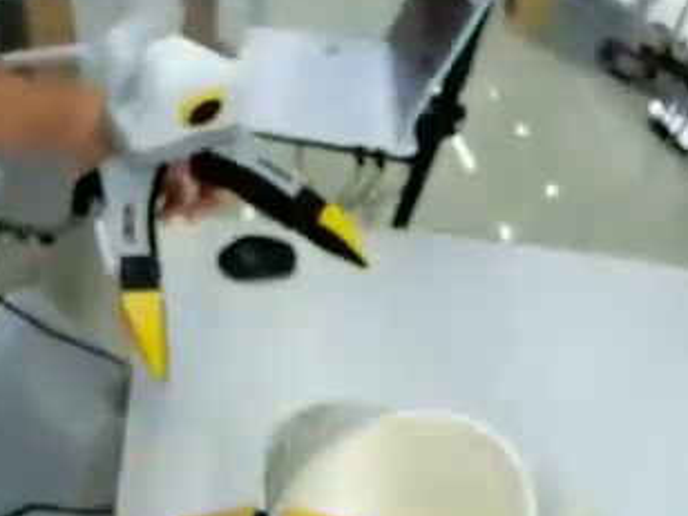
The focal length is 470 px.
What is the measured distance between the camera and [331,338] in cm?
55.9

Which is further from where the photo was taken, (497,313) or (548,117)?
(548,117)

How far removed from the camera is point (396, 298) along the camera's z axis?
2.047 feet

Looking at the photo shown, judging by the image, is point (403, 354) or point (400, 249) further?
point (400, 249)

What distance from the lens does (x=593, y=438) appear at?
1.799 ft

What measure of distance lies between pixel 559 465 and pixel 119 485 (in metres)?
0.511

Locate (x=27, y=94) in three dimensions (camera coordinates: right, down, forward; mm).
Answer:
(-217, -124, 268)

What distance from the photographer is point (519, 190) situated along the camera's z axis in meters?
2.518

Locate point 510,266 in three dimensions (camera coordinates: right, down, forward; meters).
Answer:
(0.266, 0.010, 0.724)

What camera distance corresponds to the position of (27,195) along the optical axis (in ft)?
2.992

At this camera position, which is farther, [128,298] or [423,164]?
[423,164]

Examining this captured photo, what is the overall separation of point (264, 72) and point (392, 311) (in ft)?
1.291

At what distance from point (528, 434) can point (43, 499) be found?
540 mm

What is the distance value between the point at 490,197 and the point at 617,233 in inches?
36.70

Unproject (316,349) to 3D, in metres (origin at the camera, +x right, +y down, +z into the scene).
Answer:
(-0.031, 0.106, 0.542)

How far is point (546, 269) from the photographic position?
2.441 ft

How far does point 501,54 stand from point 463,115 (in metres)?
3.815

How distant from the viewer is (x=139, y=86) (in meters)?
0.226

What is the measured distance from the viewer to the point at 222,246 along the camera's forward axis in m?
0.612

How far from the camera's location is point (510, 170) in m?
2.629

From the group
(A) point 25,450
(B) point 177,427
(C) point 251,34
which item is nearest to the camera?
(A) point 25,450

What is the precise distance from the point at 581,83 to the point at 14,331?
4946mm

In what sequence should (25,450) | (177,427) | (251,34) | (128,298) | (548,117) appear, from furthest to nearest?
(548,117) > (251,34) > (177,427) > (25,450) > (128,298)
